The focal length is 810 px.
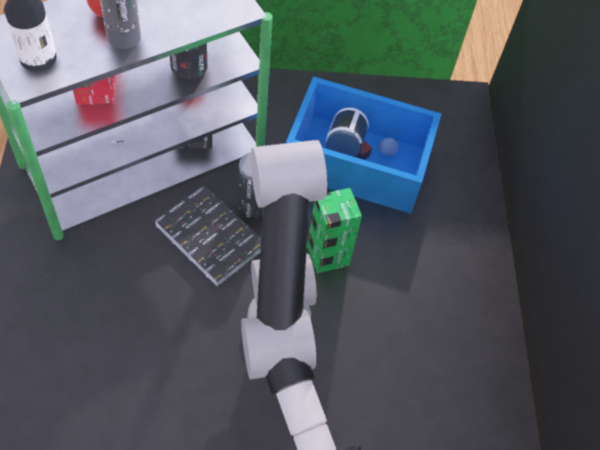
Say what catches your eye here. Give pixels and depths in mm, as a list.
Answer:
- book [210, 235]: 1696 mm
- box [334, 230]: 1559 mm
- ball [388, 147]: 1833 mm
- jar [347, 132]: 1732 mm

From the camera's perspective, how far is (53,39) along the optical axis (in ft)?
4.669

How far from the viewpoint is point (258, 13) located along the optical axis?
4.905 ft

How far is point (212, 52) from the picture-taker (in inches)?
63.70

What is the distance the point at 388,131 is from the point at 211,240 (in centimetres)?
50.2

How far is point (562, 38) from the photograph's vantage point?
5.078 feet

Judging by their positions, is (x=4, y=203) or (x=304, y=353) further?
(x=4, y=203)

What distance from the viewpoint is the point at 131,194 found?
68.78 inches

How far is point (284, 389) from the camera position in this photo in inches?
48.97

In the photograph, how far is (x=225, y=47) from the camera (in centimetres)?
162.7

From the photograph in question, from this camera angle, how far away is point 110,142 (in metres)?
1.649

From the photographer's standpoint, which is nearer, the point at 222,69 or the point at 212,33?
the point at 212,33

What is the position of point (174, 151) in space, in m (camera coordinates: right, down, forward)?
(-0.281, -0.165, 1.816)

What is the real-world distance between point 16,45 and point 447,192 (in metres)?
0.967

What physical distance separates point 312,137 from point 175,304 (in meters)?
0.521

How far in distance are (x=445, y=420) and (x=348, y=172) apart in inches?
21.79

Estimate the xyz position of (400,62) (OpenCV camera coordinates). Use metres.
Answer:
(0.302, -0.486, 2.416)
